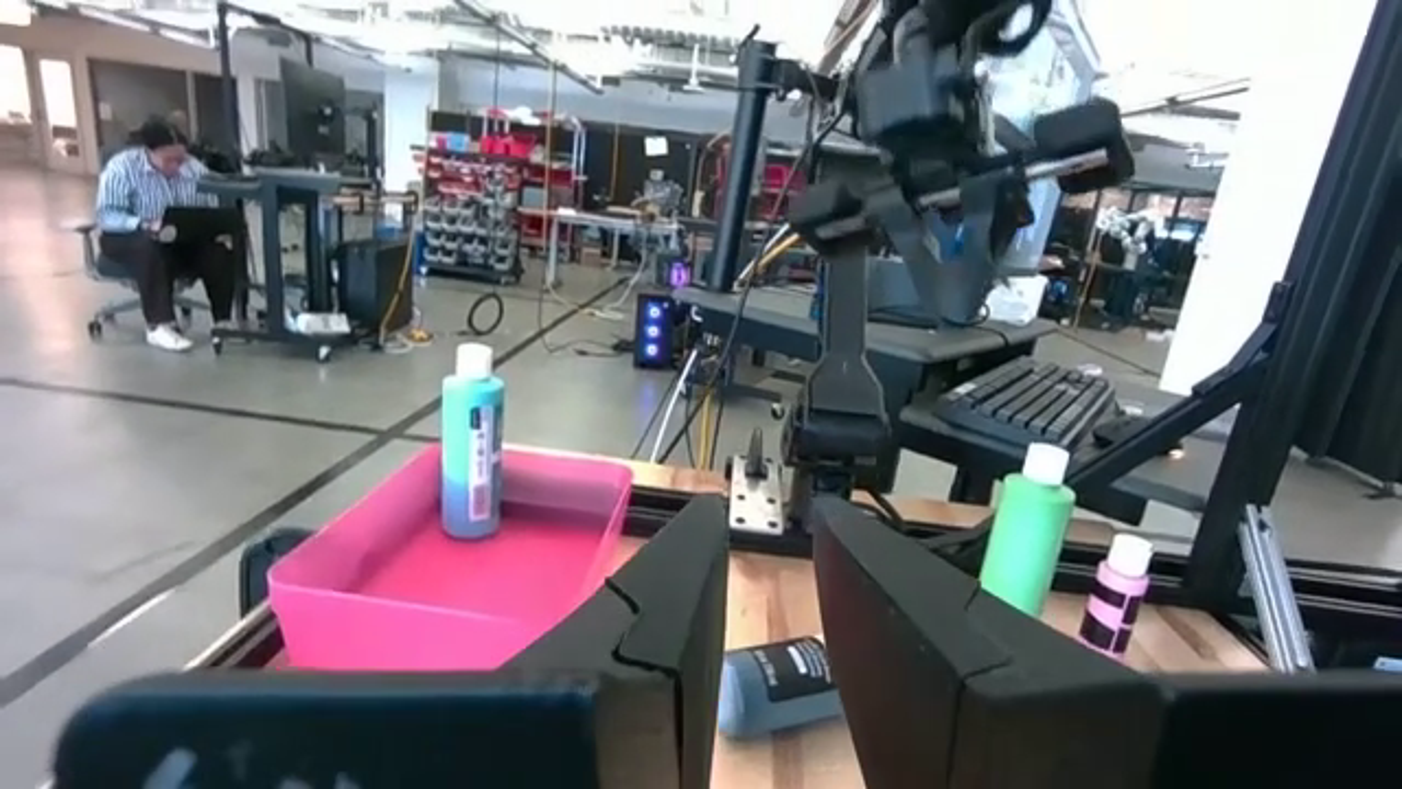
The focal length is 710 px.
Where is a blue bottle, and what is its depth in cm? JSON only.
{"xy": [776, 678], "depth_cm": 41.9}
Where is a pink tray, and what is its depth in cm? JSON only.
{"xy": [377, 570], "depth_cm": 54.1}
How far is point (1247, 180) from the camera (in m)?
3.04
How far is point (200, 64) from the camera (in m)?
4.58
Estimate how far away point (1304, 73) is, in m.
2.84
